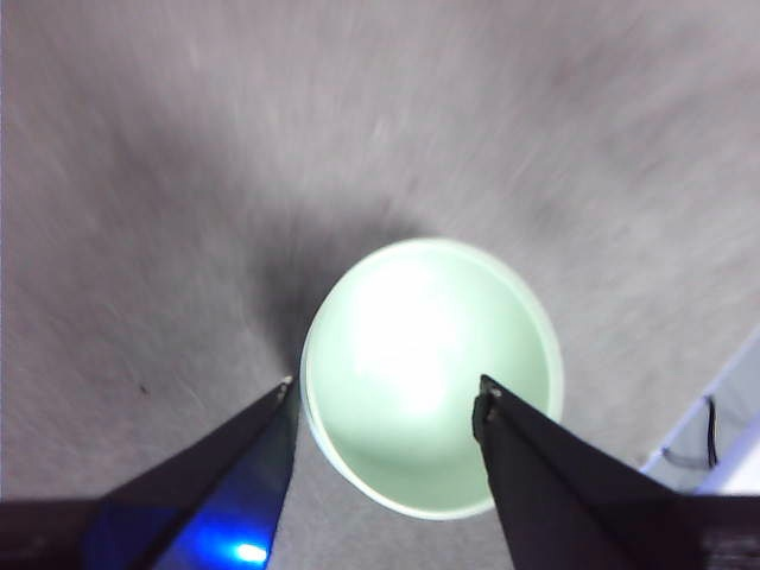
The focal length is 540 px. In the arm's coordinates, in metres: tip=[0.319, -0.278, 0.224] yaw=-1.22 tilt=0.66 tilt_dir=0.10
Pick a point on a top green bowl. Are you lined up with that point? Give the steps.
Top green bowl: pixel (430, 374)
Spot straight below the gripper: (330, 421)
Gap right in the image ≈ 0.066 m
Gap up in the image ≈ 0.030 m
Image right, in the arm's axes = (cos(yaw), sin(yaw)) = (cos(-1.22), sin(-1.22)) = (0.344, -0.939)
Image up, in the arm's axes = (-sin(yaw), cos(yaw)) = (0.939, 0.344)
Move = gap right × image right + gap up × image up = 0.066 × (0.344, -0.939) + 0.030 × (0.939, 0.344) = (0.051, -0.052) m
Target = tip + move = (0.319, -0.278) + (0.051, -0.052) = (0.370, -0.330) m
Length of the move = √(0.051² + (-0.052)²) = 0.073 m
Lined up (within 0.02 m)? 0.073 ≥ 0.02, so no
